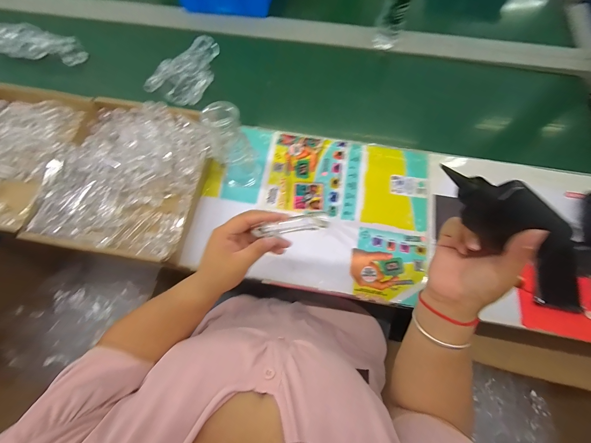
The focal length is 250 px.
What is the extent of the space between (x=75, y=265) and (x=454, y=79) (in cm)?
130.4

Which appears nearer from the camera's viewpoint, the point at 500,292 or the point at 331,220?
the point at 500,292

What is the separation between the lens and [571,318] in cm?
44.6

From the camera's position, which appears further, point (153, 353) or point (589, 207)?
point (589, 207)

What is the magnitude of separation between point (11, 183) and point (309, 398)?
72.5cm

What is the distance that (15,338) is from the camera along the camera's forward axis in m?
0.71

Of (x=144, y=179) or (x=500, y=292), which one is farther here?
(x=144, y=179)

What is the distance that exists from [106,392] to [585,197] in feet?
2.72

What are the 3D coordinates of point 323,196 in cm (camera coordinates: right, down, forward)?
(5.9, -5.3, 53.3)

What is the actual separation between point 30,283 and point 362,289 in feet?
2.96

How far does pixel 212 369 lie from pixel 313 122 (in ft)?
2.88

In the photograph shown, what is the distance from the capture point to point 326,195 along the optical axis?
53.3 cm

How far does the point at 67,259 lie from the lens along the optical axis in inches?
30.53

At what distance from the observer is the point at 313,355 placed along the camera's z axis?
33.8 cm

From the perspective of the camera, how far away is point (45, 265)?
2.394 ft

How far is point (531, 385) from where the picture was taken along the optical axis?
2.330ft

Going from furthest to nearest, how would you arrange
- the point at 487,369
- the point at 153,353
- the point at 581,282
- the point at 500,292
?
the point at 487,369 > the point at 581,282 > the point at 153,353 > the point at 500,292

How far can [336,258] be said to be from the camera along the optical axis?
513 mm

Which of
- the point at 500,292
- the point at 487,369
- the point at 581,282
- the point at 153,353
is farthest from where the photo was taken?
the point at 487,369

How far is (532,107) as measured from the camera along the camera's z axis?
731mm

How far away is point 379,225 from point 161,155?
45.8 cm

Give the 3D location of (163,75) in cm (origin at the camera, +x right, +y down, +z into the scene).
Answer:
(-30.9, -34.0, 59.6)

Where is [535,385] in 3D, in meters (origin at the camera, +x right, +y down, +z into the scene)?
(0.659, 0.451, 0.699)
